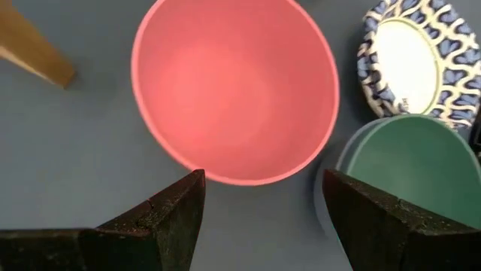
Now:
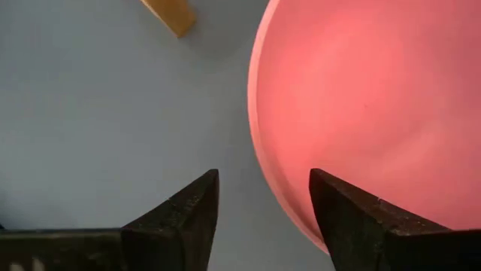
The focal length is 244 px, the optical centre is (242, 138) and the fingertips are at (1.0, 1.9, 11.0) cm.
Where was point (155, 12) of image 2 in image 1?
[42, 72]
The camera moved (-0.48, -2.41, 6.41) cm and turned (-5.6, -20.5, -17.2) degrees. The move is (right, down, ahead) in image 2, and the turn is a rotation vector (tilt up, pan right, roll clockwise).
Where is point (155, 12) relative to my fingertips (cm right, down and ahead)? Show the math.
Match in image 1: (42, 72)
Lens distortion: small, but the parallax is too slight for a reliable depth
Depth ≈ 14.2 cm
Right of the camera = (x − centre x) × depth / focal length = (155 − 242) × 14.2 / 244 = -5.1 cm
Down from the camera = (y − centre y) × depth / focal length = (12 − 138) × 14.2 / 244 = -7.3 cm
From the fingertips = (right, down, depth) − fingertips = (-5.1, -7.3, 14.2) − (1.0, 1.9, 11.0) = (-6.1, -9.2, 3.2) cm
Between the fingers? no
